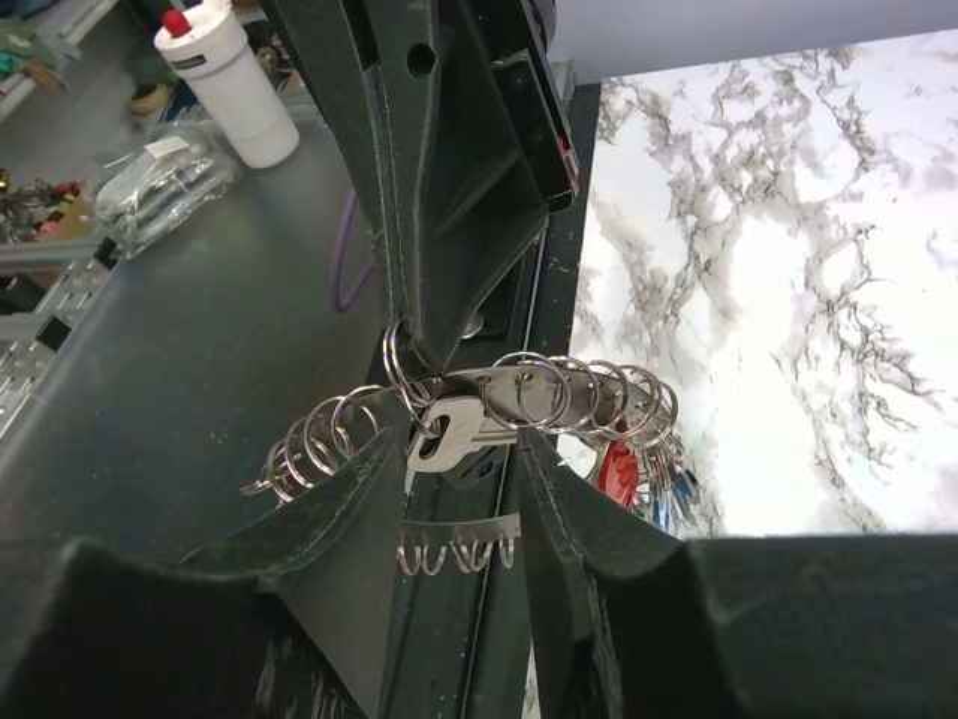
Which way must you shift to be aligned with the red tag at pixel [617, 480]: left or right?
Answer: right
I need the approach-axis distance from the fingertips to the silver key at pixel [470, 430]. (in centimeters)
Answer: about 1 centimeter
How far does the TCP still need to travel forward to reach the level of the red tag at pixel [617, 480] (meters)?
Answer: about 0.01 meters
